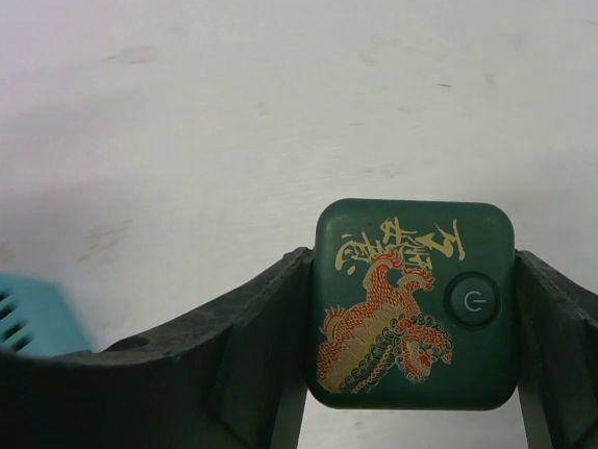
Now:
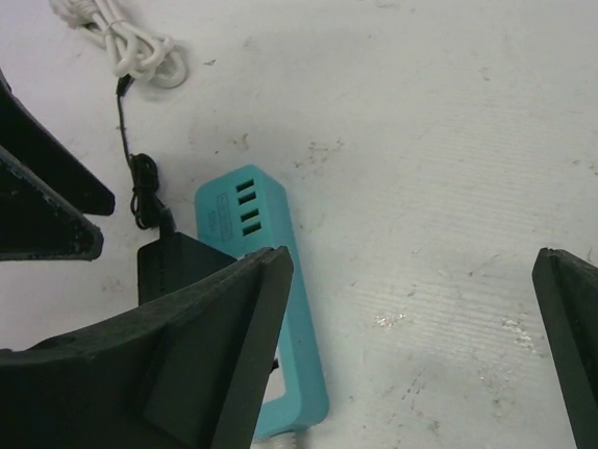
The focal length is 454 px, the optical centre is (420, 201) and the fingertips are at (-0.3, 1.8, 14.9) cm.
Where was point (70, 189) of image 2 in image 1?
out of view
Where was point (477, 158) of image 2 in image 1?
[276, 194]
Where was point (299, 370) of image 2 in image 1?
out of view
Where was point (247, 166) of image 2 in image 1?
out of view
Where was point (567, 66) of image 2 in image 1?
[338, 82]
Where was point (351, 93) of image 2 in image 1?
[124, 163]
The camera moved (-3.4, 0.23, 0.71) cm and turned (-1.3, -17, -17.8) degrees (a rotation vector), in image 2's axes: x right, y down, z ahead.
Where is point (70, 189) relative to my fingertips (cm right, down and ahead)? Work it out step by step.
In image 1: out of view, so can't triangulate
Estimated depth ≈ 25.8 cm
Right of the camera ≈ -20.2 cm
Down from the camera ≈ -0.7 cm
From the fingertips = (right, down, depth) - fingertips = (-20.2, -0.7, 25.8) - (-0.3, 1.8, 14.9) = (-19.9, -2.5, 10.9) cm
Between the fingers? no
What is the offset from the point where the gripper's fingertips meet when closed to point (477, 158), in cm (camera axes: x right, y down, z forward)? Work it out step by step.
In image 1: (276, 194)
Lens distortion: small
Without the rotation = (276, 194) rotated by (1.3, 17, 17.8) degrees = (423, 163)
Parallax in x = 423 - 477 = -54 px
Pixels from centre = 423 - 420 = 3 px
Depth = (focal length · move right - pixels from centre · move ahead) / parallax = (454 · (-3.4) - 3 · 0.71) / (-54) = (-1543.6 - 2.13) / (-54) = -1545.73 / (-54) = 28.6 cm
Right of the camera = (x - centre x) · depth / focal length = (477 - 420) · 28.6 / 454 = 3.6 cm
Down from the camera = (y - centre y) · depth / focal length = (158 - 201) · 28.6 / 454 = -2.7 cm
From the fingertips = (right, down, depth) - fingertips = (3.6, -2.7, 28.6) - (-0.3, 1.8, 14.9) = (3.9, -4.5, 13.7) cm
Between the fingers? no
